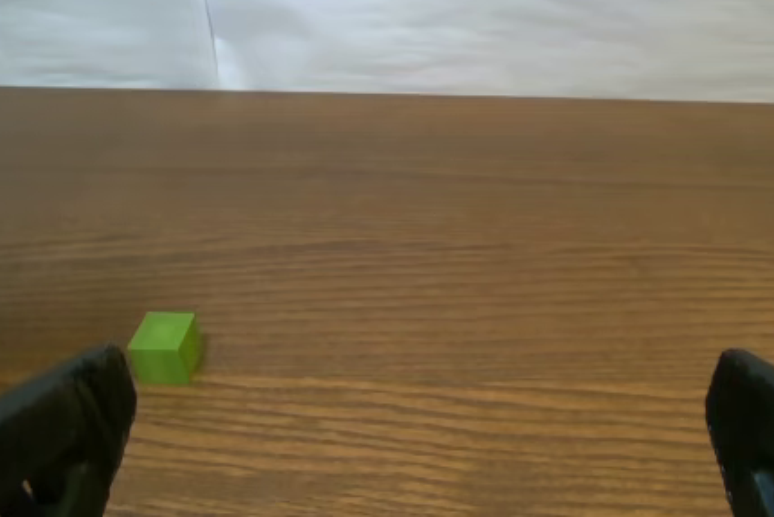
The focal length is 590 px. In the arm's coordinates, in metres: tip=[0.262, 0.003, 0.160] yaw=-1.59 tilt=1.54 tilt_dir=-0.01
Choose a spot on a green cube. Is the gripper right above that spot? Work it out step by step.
Green cube: at (164, 348)
Going straight down, the gripper lands: below the image
Error right in the image ≈ -0.132 m
Error up in the image ≈ 0.148 m
Image right, in the arm's axes = (cos(yaw), sin(yaw)) = (cos(-1.59), sin(-1.59)) = (-0.019, -1.000)
Image up, in the arm's axes = (-sin(yaw), cos(yaw)) = (1.000, -0.019)
Move = error right * image right + error up * image up = -0.132 * (-0.019, -1.000) + 0.148 * (1.000, -0.019) = (0.151, 0.129) m
Target = tip + move = (0.262, 0.003) + (0.151, 0.129) = (0.413, 0.132) m
Length of the move = sqrt(0.151^2 + 0.129^2) = 0.199 m
Lined up (within 0.02 m)? 0.199 >= 0.02, so no
